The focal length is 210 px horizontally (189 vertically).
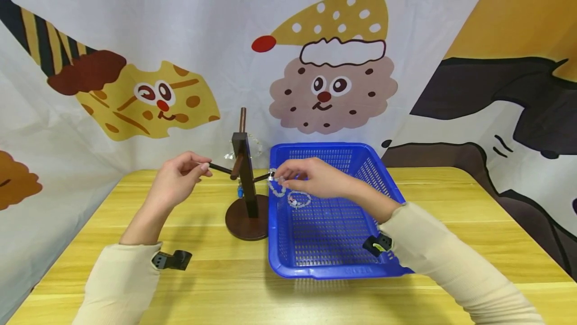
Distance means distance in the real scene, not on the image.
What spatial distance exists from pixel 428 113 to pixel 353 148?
0.609 feet

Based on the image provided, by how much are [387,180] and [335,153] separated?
15.5cm

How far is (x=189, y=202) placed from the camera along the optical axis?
530mm

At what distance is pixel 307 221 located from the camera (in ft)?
1.598

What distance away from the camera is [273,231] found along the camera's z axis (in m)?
0.357

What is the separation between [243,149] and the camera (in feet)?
1.081

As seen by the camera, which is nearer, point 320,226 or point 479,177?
point 320,226

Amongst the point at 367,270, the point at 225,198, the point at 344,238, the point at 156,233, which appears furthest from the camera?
the point at 225,198

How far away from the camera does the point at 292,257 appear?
417 mm

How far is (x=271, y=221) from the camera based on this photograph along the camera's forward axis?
0.372m

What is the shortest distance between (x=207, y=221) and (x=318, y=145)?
339 mm

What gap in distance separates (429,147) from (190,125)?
27.11 inches

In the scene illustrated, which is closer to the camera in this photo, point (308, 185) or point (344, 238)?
point (308, 185)

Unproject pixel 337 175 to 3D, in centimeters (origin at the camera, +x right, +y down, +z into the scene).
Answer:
(7.2, 1.9, 30.0)

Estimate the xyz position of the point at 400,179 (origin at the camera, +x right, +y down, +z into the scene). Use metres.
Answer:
(0.342, 0.055, 0.635)

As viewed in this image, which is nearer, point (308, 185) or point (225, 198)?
point (308, 185)

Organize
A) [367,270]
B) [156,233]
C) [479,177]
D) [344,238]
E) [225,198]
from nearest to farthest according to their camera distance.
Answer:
[156,233] < [367,270] < [344,238] < [225,198] < [479,177]

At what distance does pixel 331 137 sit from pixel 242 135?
300mm

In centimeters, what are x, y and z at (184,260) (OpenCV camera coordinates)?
(-15.2, 15.9, 31.1)

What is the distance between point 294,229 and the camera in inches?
18.60

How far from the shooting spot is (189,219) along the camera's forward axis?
1.615 feet

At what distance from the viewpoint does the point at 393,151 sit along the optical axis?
0.690 meters

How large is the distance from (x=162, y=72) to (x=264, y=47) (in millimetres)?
193
